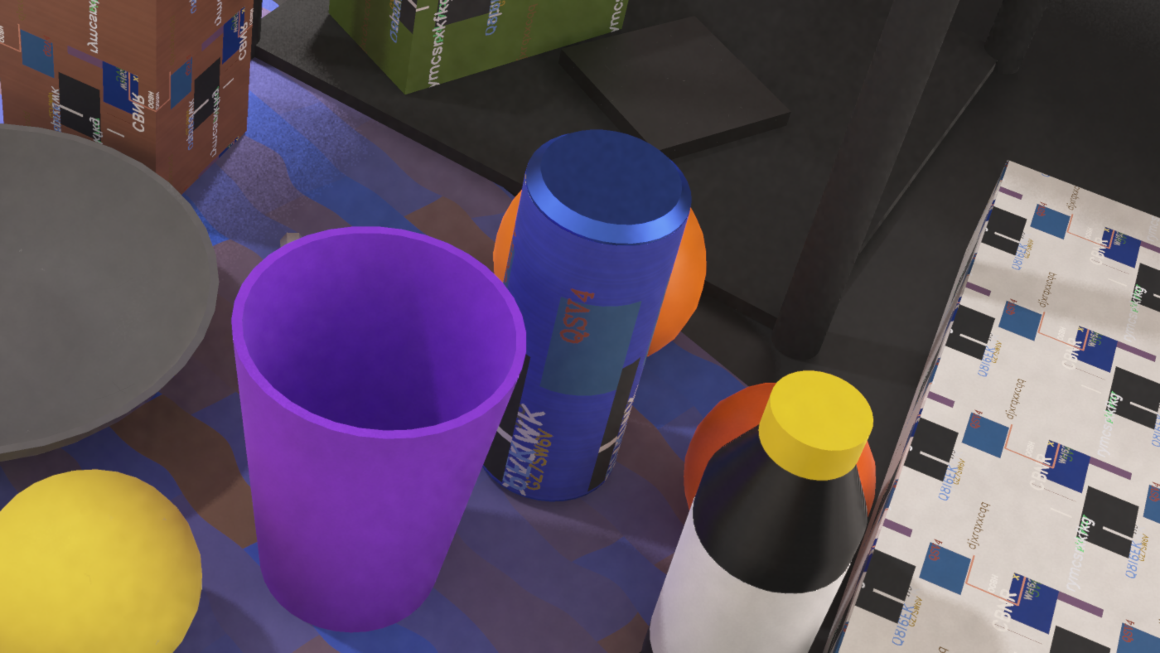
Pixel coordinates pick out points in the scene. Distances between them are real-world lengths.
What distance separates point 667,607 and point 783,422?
94 mm

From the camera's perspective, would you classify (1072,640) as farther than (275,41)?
No

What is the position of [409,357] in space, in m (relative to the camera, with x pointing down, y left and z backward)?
(0.010, 0.055, -0.560)

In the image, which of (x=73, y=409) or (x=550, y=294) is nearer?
(x=550, y=294)

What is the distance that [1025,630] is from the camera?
544 millimetres

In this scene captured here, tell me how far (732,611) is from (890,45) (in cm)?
20.3

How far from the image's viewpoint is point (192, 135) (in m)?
0.677

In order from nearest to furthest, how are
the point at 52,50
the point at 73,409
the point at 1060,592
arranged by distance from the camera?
the point at 1060,592, the point at 73,409, the point at 52,50

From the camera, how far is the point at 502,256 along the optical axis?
63.5 cm

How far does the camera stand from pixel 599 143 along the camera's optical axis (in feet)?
1.794

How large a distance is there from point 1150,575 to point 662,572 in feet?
0.536

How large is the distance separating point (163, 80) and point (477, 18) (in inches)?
6.36

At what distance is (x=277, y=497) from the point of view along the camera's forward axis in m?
0.514

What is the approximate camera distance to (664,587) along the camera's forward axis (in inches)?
21.58

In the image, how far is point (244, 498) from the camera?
592mm

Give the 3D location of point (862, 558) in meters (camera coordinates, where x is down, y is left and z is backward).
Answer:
(0.079, -0.097, -0.588)

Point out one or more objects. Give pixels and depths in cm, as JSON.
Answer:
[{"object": "can", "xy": [584, 305], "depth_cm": 54.0}, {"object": "cup", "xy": [369, 367], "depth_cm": 56.4}]

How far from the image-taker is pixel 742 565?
1.644 feet
